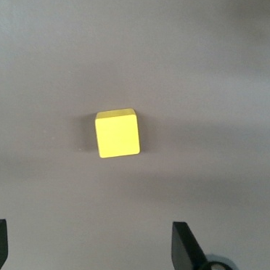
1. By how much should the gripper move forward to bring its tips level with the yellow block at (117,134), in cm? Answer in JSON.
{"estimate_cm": 17.8}
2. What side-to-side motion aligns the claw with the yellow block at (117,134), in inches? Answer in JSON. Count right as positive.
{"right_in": 0.8}
